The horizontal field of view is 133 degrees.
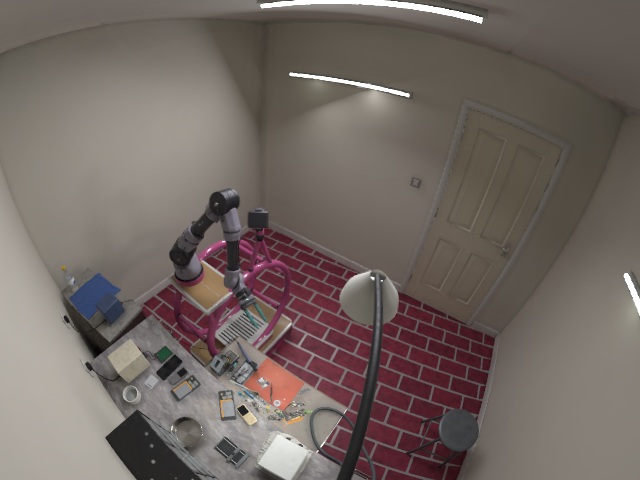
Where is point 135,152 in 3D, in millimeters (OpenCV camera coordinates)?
(-1457, -691, 1771)

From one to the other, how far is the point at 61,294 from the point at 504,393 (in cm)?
359.1

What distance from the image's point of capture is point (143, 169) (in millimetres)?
1903

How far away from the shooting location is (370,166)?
2.42m

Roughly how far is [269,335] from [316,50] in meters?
2.48

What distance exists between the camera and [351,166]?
99.39 inches

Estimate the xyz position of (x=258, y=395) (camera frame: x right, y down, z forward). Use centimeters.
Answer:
(-32.1, 81.2, 126.4)

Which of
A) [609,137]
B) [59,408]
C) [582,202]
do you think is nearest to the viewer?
[59,408]

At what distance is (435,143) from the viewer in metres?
1.98

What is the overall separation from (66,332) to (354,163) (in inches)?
100.70

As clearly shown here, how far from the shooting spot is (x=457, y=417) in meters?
1.40

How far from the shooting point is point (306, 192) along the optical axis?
298.8 centimetres

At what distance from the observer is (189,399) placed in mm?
1066

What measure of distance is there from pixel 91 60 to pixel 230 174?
6.134 ft

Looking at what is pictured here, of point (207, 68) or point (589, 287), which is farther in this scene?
point (207, 68)

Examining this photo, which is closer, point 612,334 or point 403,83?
point 612,334

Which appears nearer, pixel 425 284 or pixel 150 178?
pixel 150 178

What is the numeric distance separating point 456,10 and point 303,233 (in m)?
2.82

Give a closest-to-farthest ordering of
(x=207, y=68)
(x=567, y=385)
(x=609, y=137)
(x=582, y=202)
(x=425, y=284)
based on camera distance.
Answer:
(x=567, y=385)
(x=609, y=137)
(x=582, y=202)
(x=207, y=68)
(x=425, y=284)

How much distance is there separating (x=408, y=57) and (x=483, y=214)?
1403 millimetres

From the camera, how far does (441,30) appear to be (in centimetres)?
135.7

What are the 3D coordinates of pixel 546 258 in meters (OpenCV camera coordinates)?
(1.941, 0.159, 1.811)

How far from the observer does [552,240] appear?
5.645 ft
